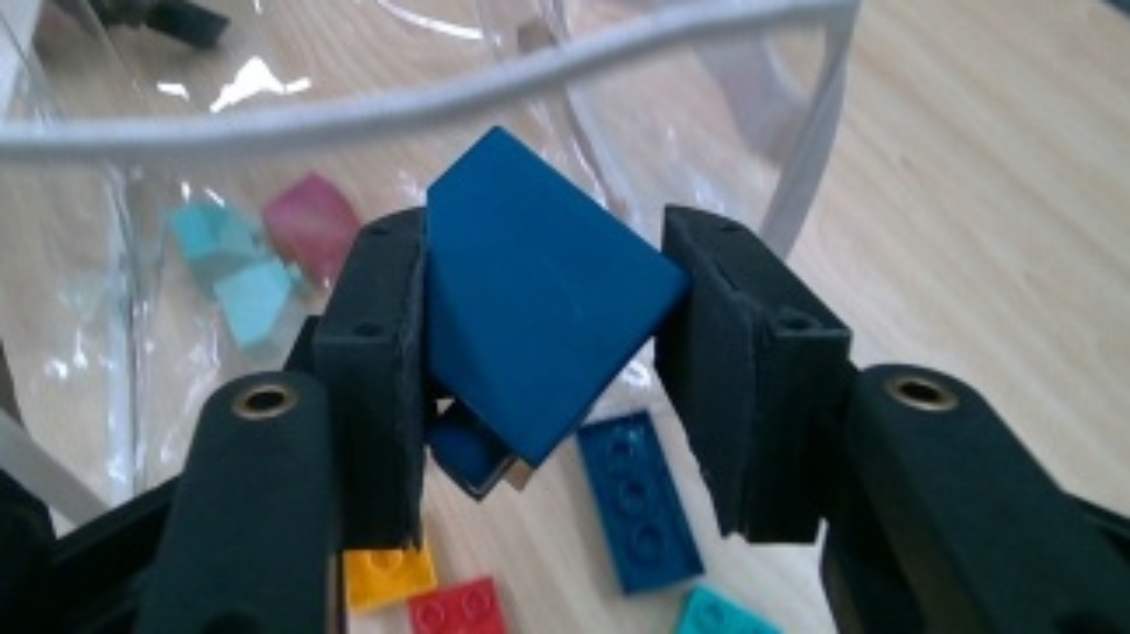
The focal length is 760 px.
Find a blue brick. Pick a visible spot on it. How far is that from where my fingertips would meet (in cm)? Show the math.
Where the fingertips would meet: at (545, 258), depth ~ 11.2 cm
Blue brick: at (641, 520), depth ~ 28.4 cm
Forward = object depth - fingertip depth = 28.4 - 11.2 = 17.2 cm
Right of the fingertips ~ 5.0 cm
Down from the fingertips ~ 10.8 cm
Total distance = sqrt(forward**2 + right**2 + down**2) = sqrt(17.2**2 + 5.0**2 + 10.8**2) = 20.9 cm
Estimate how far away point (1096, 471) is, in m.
0.298
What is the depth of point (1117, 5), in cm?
131.5
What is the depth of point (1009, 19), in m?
0.429
